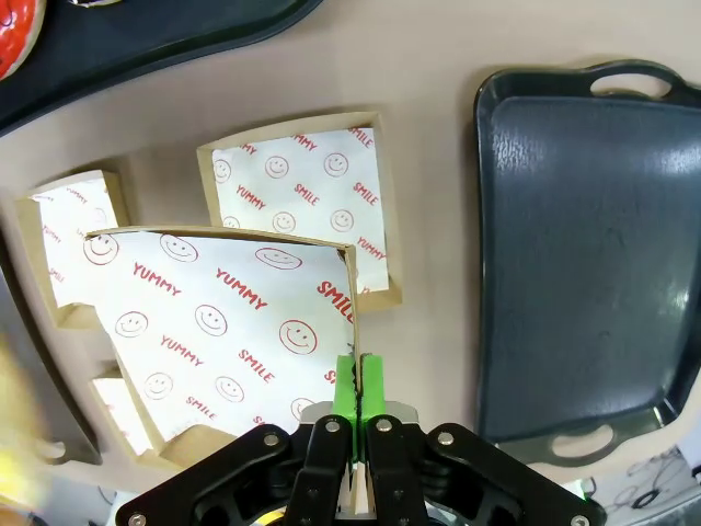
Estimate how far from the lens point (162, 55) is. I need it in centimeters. roughly 25.2 centimeters
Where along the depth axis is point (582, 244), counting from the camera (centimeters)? roughly 29.5 centimeters
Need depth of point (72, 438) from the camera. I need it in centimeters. roughly 43.5 centimeters
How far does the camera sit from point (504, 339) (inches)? roughly 13.2 inches
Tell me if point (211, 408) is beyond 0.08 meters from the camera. yes
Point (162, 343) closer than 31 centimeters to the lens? yes
